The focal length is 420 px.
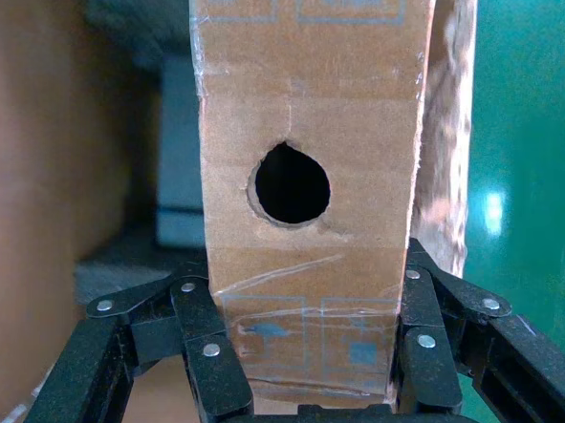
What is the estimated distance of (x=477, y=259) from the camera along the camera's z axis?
0.471 metres

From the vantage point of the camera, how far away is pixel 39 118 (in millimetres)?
298

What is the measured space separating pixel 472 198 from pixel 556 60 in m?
0.166

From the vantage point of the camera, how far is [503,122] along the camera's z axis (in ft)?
1.442

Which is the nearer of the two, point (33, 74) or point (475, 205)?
point (33, 74)

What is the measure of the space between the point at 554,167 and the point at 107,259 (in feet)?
1.565

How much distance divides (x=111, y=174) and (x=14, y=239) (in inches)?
5.00

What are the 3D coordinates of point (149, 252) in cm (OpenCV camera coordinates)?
(-13.2, 4.1, 41.9)

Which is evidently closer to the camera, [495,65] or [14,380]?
[14,380]

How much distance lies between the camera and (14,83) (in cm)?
27.2

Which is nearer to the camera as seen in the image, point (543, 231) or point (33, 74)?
point (33, 74)

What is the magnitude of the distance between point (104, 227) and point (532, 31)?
0.474 metres

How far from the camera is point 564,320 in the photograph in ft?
1.615

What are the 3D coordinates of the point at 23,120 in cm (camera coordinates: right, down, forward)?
(-17.3, -6.1, 28.4)

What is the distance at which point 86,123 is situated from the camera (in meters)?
0.354

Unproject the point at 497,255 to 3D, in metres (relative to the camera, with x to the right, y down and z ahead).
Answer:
(0.248, 0.051, 0.470)

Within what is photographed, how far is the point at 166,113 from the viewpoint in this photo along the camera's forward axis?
43.4 centimetres

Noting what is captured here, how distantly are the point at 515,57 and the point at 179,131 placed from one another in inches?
14.12

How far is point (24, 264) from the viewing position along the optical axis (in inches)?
11.88

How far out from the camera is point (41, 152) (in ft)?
0.999

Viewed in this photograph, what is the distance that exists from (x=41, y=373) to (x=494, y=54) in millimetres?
511
